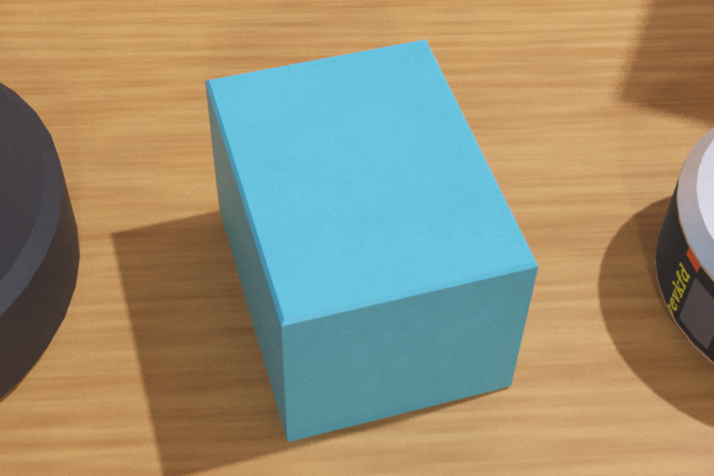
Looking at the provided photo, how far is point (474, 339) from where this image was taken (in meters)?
0.283

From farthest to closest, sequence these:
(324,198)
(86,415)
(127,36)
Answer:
1. (127,36)
2. (86,415)
3. (324,198)

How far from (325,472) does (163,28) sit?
173mm

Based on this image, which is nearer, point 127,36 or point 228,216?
point 228,216

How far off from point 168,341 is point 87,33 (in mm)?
128

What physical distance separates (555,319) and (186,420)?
103 mm

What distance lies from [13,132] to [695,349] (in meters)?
0.191

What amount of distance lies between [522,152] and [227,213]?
0.096 meters

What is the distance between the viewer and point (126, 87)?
0.374 m

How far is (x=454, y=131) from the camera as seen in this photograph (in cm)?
29.1

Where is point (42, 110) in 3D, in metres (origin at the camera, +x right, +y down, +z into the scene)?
(-0.098, -0.040, 0.367)

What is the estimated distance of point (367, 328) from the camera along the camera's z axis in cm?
26.5

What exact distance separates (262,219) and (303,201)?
11 millimetres

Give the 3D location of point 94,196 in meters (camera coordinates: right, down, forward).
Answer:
(-0.077, -0.012, 0.345)

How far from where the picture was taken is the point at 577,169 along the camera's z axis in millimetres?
356

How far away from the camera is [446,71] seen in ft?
1.253

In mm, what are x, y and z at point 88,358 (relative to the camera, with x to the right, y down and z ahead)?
(-71, 32, 310)

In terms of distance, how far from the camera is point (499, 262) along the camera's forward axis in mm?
266

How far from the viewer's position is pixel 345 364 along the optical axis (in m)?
0.274

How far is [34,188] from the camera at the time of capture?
0.985 ft

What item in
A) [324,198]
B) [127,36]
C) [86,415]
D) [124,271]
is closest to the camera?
[324,198]

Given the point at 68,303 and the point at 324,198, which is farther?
the point at 68,303

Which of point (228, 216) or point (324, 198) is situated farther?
point (228, 216)
